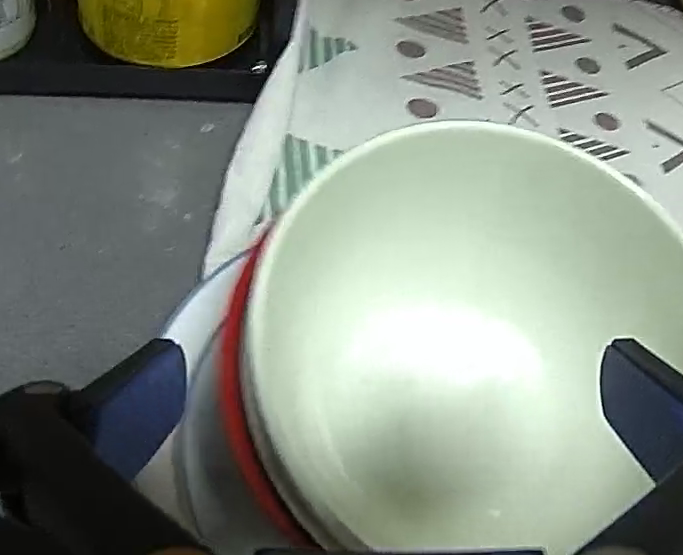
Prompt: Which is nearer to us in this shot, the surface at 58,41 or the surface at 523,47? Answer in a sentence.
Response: Of the surface at 58,41 and the surface at 523,47, the one in front from the camera's view is the surface at 58,41.

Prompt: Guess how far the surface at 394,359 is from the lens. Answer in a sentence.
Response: The depth at the surface at 394,359 is 26.2 cm.

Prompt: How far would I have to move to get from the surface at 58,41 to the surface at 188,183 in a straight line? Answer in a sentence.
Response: Measured in 3D, the distance from the surface at 58,41 to the surface at 188,183 is 11.0 cm.

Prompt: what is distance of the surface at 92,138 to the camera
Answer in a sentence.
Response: Looking through the camera, the surface at 92,138 is about 35.8 cm away.

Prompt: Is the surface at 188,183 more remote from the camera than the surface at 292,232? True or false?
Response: True.

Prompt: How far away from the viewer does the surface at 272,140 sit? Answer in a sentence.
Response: Looking through the camera, the surface at 272,140 is about 34.2 cm away.

